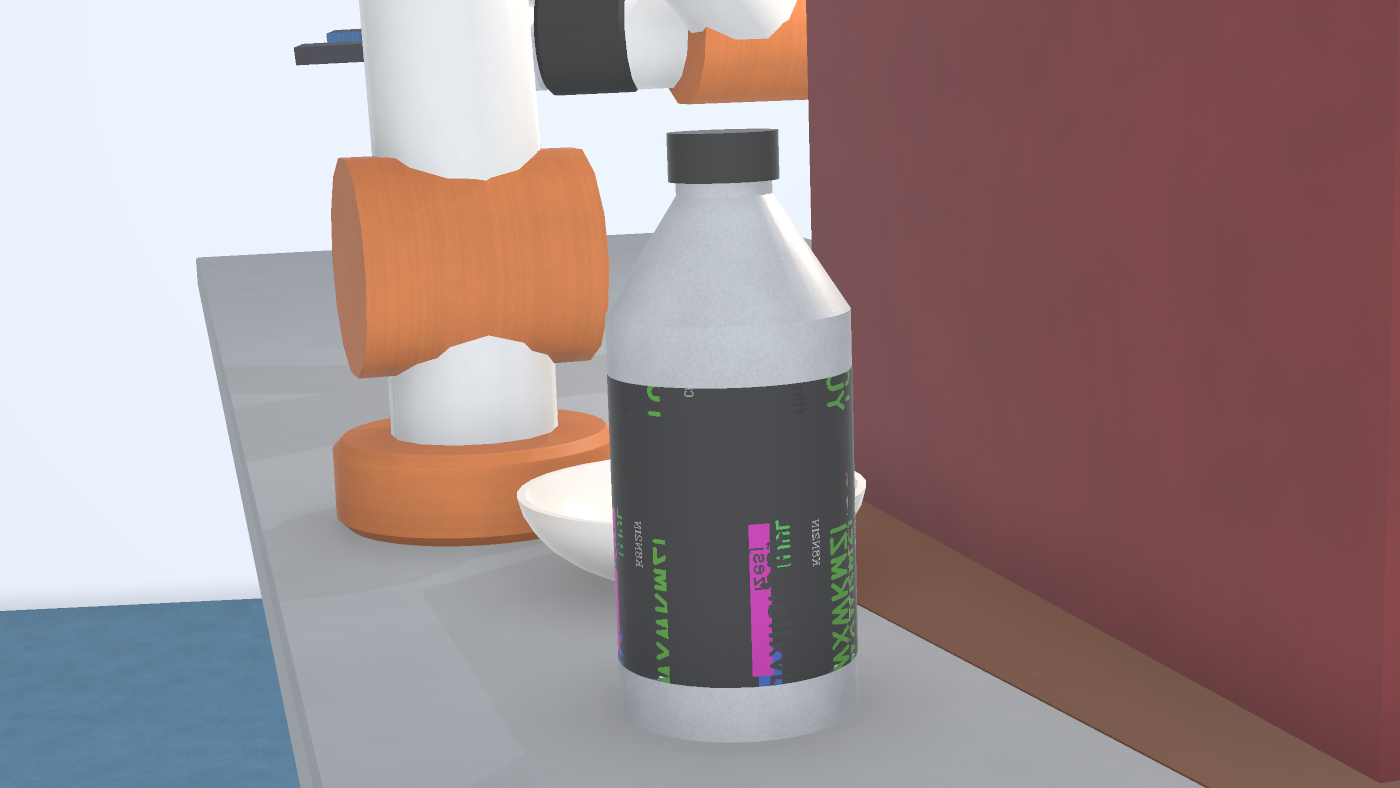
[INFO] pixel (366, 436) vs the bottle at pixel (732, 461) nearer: The bottle at pixel (732, 461).
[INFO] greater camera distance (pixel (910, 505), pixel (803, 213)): Pixel (803, 213).
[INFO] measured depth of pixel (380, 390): 113.7 cm.
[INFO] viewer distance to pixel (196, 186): 363.9 cm.
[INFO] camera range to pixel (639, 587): 53.8 cm.
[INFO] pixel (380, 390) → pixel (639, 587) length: 62.3 cm.
